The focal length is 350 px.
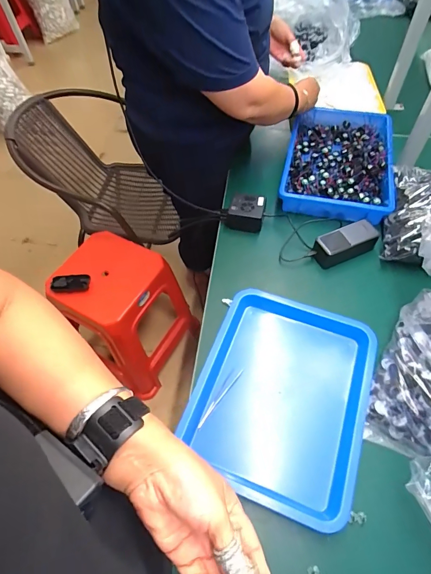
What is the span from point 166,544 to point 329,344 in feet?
1.42

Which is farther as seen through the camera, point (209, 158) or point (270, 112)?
point (209, 158)

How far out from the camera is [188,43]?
577 mm

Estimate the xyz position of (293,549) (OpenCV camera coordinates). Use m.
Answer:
(0.106, 0.353, 0.466)

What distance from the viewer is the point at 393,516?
53.3 centimetres

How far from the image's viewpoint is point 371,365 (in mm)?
582

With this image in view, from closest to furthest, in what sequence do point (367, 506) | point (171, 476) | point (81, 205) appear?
point (171, 476) → point (367, 506) → point (81, 205)

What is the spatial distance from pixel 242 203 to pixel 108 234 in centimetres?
56.6

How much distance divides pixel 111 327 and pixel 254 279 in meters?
0.55

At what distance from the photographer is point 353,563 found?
0.46 m

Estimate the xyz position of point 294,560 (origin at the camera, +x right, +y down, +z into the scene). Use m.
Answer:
(0.105, 0.362, 0.458)

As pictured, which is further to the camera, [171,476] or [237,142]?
[237,142]

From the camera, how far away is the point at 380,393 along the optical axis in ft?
1.81

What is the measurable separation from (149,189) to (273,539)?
126.3 cm

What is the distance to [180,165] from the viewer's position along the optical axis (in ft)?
3.20

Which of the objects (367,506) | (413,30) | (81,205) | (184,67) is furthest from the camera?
(81,205)

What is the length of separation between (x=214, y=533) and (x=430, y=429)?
383mm

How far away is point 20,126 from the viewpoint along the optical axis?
119.4 cm

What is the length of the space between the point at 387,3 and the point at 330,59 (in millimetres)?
775

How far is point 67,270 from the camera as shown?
105.9cm

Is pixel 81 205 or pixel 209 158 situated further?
pixel 81 205

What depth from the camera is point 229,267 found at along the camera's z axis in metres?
0.74

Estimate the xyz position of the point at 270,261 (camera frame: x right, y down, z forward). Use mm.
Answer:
(117, -54, 731)
